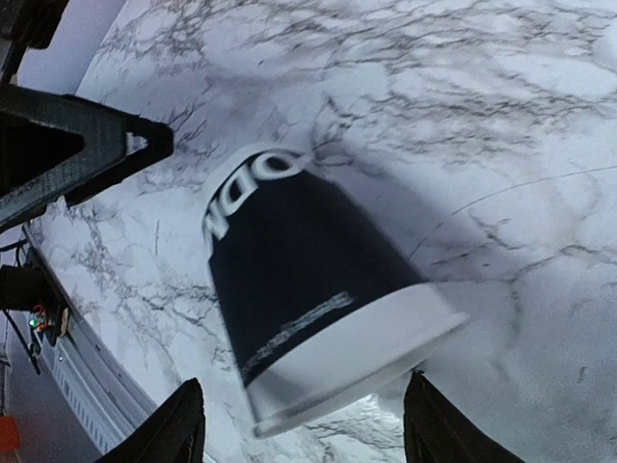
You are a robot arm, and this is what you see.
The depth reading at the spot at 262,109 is 9 inches.
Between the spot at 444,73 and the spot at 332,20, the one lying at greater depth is the spot at 332,20.
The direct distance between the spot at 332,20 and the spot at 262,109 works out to 3 inches.
